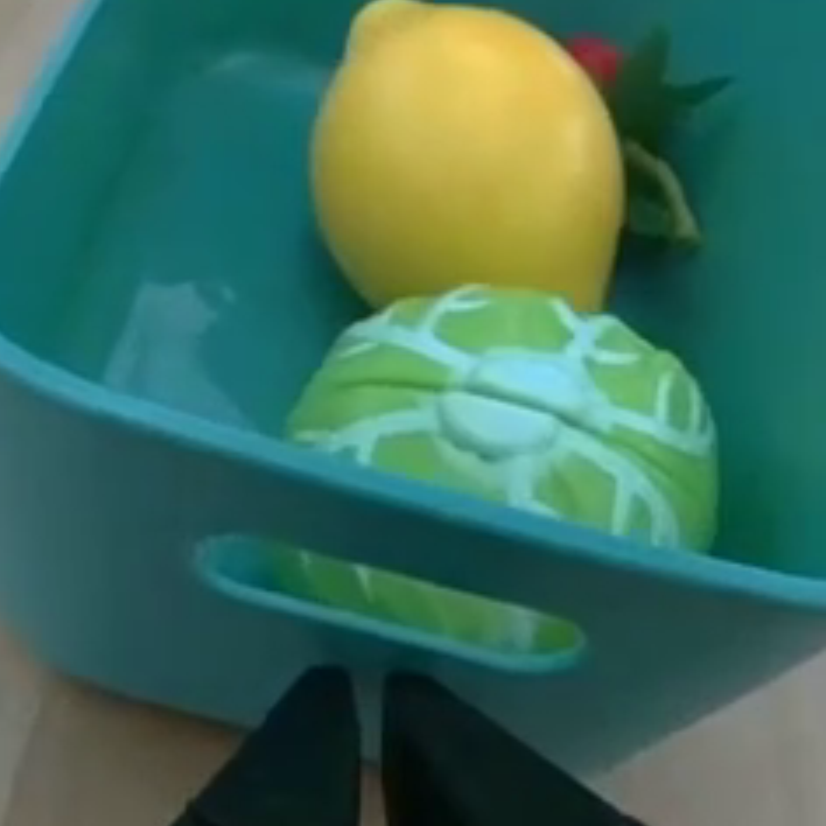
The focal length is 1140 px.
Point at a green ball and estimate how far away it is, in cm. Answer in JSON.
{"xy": [495, 397], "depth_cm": 11.6}
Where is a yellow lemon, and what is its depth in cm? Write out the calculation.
Pixel: (463, 131)
Opposite edges: (312, 150), (617, 155)
Size in the image = sqrt((617 - 312)^2 + (155 - 150)^2) = 305 px
Real size: about 4.2 cm
Distance = focal length * real size / size in the image = 1140 * 4.2 / 305 = 15.7 cm
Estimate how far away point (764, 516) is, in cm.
13.5
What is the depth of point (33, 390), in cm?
8.2
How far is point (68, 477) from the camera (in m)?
0.091
